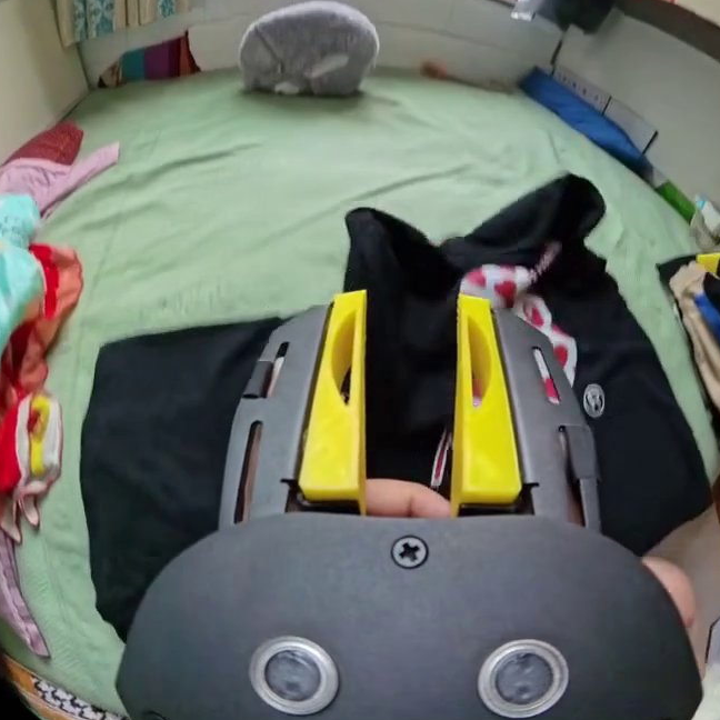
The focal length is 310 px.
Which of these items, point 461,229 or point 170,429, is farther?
point 461,229

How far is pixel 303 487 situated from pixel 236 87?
4.218ft

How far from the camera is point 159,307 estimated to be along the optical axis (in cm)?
40.2

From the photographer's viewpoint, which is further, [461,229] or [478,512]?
[461,229]

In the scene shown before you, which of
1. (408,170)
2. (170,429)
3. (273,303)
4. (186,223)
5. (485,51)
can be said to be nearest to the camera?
(170,429)

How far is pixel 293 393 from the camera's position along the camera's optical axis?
3.39 inches

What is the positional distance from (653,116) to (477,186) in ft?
3.97

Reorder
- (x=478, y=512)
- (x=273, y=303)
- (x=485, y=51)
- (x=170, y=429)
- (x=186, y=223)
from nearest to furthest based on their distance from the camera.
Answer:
1. (x=478, y=512)
2. (x=170, y=429)
3. (x=273, y=303)
4. (x=186, y=223)
5. (x=485, y=51)

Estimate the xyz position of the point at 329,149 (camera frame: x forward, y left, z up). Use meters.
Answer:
(0.620, 0.088, 0.479)

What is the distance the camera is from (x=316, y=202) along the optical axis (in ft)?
1.69

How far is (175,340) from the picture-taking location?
362 mm

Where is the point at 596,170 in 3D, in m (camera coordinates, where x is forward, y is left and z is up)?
(0.731, -0.795, 0.637)

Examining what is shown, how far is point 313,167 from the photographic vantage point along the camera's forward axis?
0.57m

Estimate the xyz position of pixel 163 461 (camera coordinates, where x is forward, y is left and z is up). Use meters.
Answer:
(0.299, 0.212, -0.112)

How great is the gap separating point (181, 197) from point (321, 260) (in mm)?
348

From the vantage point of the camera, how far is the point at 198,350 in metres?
0.36

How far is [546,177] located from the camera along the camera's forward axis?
25.89 inches

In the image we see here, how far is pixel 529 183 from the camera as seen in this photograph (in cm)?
63.2

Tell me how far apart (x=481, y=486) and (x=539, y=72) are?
200.4cm

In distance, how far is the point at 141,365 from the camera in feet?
1.12

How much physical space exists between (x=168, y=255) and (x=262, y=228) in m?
0.17

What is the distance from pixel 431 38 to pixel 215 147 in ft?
3.83
